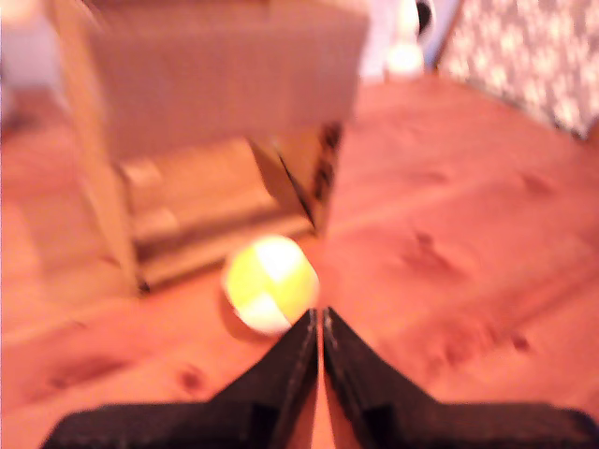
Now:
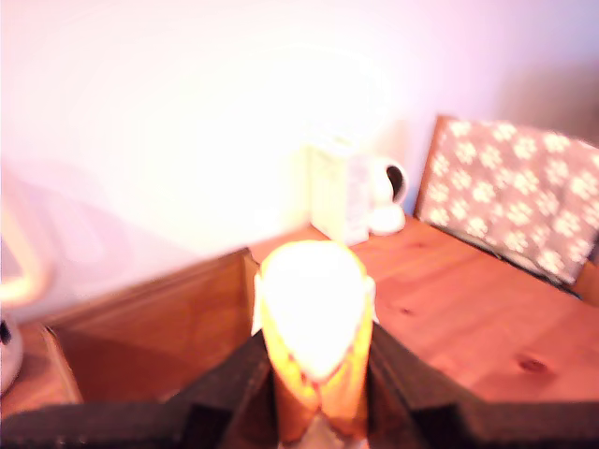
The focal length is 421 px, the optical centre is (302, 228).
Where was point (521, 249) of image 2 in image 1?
[540, 100]
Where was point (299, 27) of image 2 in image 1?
out of view
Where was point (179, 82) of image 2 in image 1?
out of view
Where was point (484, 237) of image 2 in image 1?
[503, 88]
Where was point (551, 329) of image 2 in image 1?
[560, 163]
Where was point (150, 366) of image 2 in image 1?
hidden
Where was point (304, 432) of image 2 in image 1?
moved
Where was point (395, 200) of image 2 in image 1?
[419, 40]
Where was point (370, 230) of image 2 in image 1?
[386, 70]
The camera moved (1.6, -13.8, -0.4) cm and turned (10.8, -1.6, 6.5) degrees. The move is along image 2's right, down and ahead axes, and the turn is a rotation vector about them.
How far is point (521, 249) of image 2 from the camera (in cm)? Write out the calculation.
Match in image 1: (540, 100)
Lens distortion: small
Corrected for the turn = (540, 100) rotated by (-10.8, 1.6, -6.5) degrees = (534, 156)
Parallax in y = 156 − 249 = -93 px
Pixels from centre = 156 − 228 = -72 px
Depth = (focal length × move down − pixels from centre × move ahead) ÷ parallax = (421 × (-13.8) − (-72) × (-0.4)) ÷ (-93) = (-5809.8 − 28.8) ÷ (-93) = -5838.6 ÷ (-93) = 62.8 cm
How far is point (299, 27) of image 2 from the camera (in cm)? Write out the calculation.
Match in image 1: out of view, so can't triangulate
Estimated depth ≈ 57.3 cm
